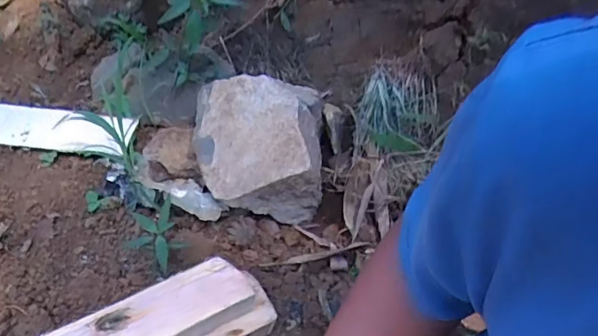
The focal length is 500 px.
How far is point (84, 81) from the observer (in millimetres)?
1005

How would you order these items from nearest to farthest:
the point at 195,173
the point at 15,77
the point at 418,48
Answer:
the point at 195,173 < the point at 418,48 < the point at 15,77

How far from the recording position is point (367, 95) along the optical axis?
774 mm

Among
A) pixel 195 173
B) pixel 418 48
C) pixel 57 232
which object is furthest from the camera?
pixel 418 48

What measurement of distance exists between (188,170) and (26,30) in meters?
0.633

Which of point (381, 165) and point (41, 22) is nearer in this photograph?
point (381, 165)

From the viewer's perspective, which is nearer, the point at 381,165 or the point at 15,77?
the point at 381,165

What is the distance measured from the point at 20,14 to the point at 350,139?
84.1cm

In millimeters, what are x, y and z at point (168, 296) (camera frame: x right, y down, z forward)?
(-155, 152, 574)

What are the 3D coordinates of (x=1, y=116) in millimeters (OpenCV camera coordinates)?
(-536, -93, 871)

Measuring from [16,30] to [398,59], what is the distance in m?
0.838

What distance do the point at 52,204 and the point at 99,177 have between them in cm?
8.8

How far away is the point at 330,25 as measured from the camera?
0.999 m

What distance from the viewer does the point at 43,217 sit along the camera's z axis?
69.5cm

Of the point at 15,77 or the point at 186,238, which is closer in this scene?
the point at 186,238

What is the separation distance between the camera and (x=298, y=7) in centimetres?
105.2

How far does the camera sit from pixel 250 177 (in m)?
0.699

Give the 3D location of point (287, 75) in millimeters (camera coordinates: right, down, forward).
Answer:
(-22, -160, 900)

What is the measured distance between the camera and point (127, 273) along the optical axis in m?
0.659

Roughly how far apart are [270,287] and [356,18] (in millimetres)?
535

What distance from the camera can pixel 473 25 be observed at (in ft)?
2.698

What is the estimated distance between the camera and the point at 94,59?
3.384 ft

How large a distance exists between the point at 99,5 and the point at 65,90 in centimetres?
22.0
